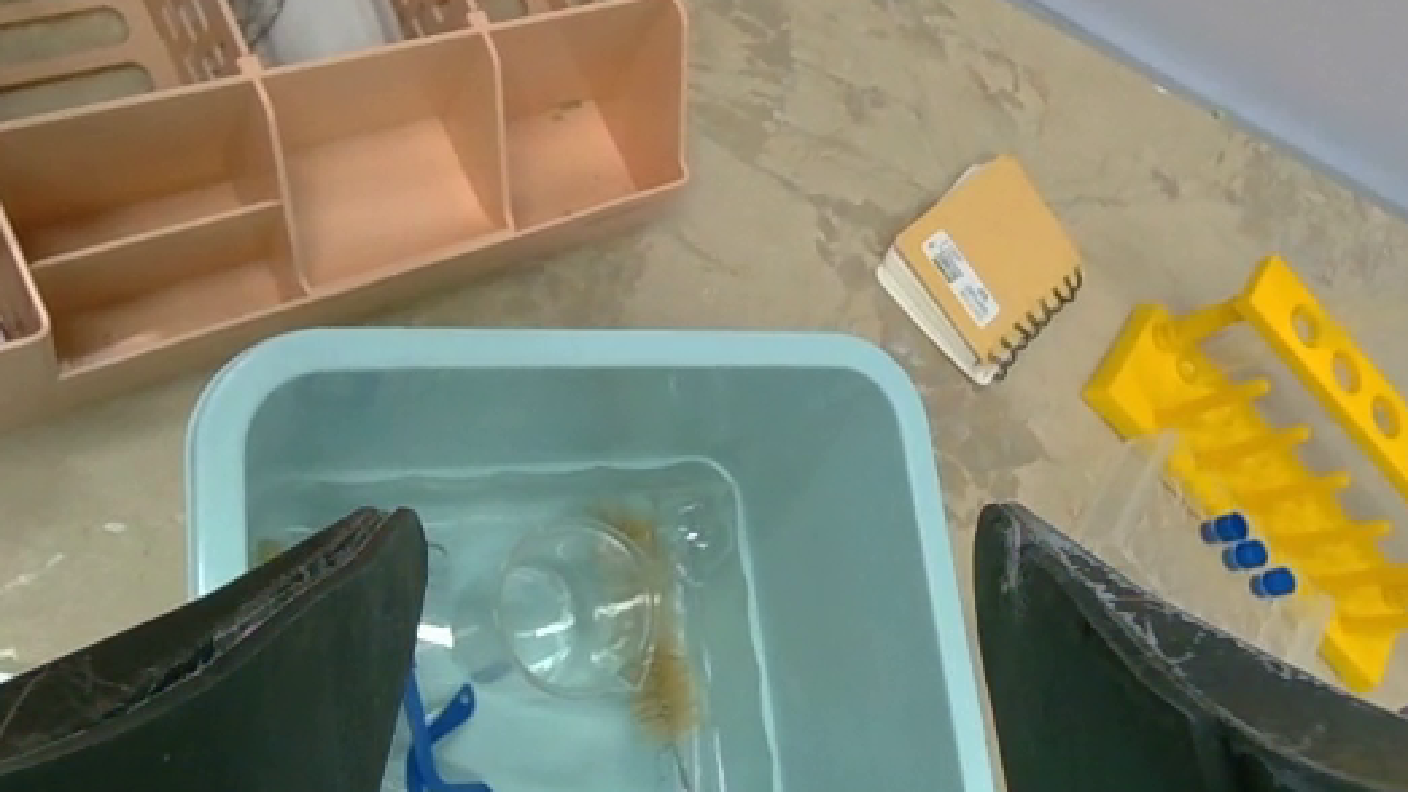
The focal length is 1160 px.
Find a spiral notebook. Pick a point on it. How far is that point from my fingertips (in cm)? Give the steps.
Where the fingertips would meet: at (694, 533), depth ~ 14.8 cm
Spiral notebook: at (978, 270), depth ~ 58.2 cm
Ahead = object depth - fingertip depth = 58.2 - 14.8 = 43.4 cm
Right of the fingertips ~ 12.0 cm
Down from the fingertips ~ -5.8 cm
Distance = sqrt(ahead**2 + right**2 + down**2) = sqrt(43.4**2 + 12.0**2 + (-5.8)**2) = 45.4 cm
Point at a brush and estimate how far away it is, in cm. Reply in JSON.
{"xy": [669, 715], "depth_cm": 42.2}
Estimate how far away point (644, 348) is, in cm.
33.4
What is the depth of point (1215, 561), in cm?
59.1
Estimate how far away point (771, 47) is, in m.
0.582
